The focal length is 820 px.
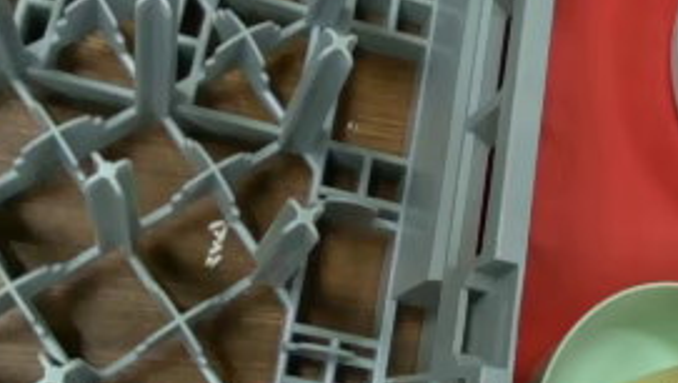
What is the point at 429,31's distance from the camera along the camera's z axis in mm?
339

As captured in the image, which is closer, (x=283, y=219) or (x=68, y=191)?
(x=283, y=219)

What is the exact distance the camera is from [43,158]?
28.0 centimetres

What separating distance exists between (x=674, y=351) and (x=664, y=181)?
0.276 ft

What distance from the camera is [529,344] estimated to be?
1.047 feet

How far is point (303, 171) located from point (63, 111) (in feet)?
0.293

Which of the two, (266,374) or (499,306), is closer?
(499,306)

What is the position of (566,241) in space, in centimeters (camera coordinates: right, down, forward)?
(9.6, 2.1, 33.5)

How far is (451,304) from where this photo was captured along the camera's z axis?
0.809 ft

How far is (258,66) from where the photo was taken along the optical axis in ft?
0.992

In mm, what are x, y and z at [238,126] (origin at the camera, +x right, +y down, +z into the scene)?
(-36, -23, 303)

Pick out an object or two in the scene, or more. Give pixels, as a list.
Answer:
- grey rack (96, 158)

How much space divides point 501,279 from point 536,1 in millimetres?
85

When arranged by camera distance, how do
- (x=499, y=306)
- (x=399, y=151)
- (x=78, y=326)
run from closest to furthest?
1. (x=499, y=306)
2. (x=78, y=326)
3. (x=399, y=151)

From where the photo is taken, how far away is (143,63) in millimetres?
262

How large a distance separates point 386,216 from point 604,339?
93 mm

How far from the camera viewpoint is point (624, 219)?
344 millimetres

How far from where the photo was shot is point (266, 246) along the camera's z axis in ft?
0.844
